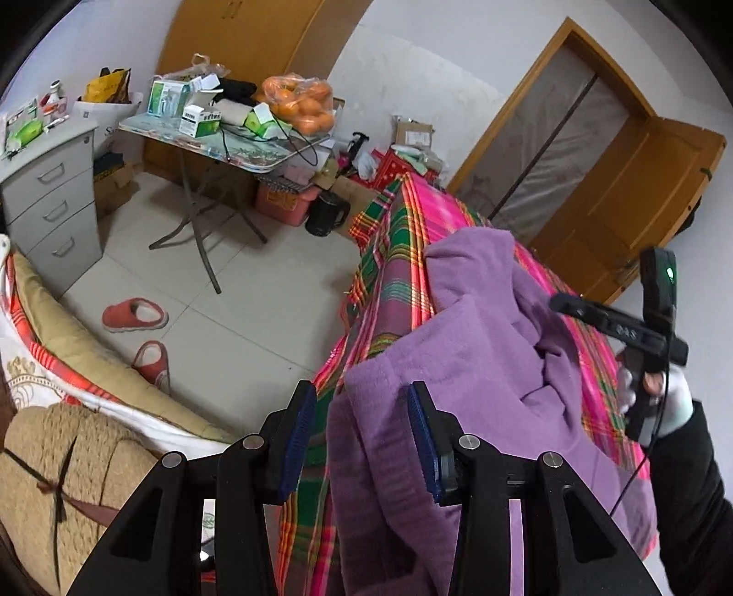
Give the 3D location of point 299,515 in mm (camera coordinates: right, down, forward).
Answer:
(-47, 144, 163)

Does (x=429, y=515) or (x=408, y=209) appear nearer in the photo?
(x=429, y=515)

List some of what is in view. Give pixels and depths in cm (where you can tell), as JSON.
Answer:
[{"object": "folding table", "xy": [220, 146], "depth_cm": 54.7}, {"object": "wooden door", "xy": [642, 183]}]

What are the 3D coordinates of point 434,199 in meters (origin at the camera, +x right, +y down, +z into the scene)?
(0.135, -0.223, 0.501)

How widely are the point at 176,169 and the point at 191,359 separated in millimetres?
1136

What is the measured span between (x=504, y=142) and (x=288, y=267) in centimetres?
160.5

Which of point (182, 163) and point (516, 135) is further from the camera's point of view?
point (516, 135)

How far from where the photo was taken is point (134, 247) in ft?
2.898

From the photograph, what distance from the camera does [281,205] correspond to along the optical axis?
4.420 ft

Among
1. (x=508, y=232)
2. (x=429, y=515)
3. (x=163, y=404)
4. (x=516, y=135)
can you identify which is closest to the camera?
(x=429, y=515)

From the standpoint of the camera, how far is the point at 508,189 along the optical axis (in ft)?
5.529

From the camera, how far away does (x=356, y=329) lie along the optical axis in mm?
295

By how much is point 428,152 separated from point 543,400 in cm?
146.3

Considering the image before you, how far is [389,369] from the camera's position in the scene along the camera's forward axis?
0.447 ft

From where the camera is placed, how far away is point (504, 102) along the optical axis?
111.1 cm

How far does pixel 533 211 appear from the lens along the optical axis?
5.708 ft

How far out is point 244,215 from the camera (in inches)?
48.25

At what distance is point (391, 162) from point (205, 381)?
1296 mm
